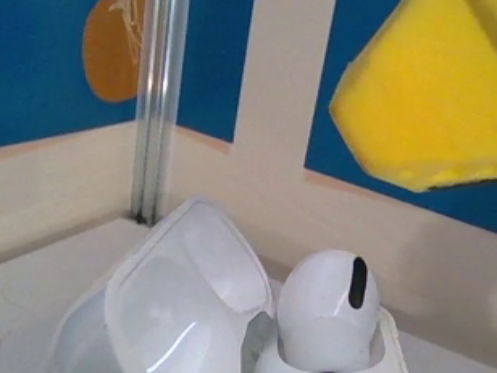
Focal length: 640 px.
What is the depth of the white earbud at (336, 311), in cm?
9.0
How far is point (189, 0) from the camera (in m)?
0.834
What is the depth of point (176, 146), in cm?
90.3
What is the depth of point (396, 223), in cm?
78.4
